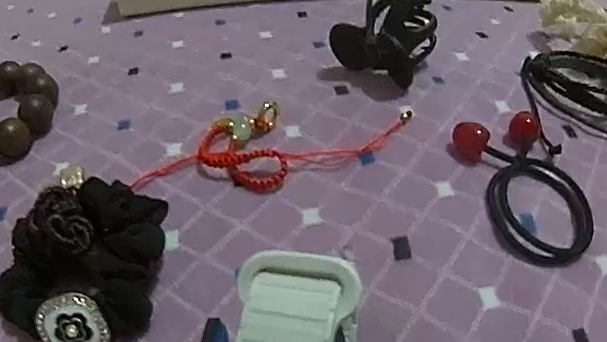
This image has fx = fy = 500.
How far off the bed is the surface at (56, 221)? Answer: 3.1 centimetres
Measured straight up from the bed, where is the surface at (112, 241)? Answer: 2.2 centimetres
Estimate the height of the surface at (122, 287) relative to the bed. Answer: 1.5 centimetres
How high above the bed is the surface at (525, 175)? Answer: 0.0 centimetres
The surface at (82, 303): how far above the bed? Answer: 1.7 centimetres
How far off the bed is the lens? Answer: 13.8 centimetres
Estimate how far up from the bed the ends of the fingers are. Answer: 2.1 centimetres
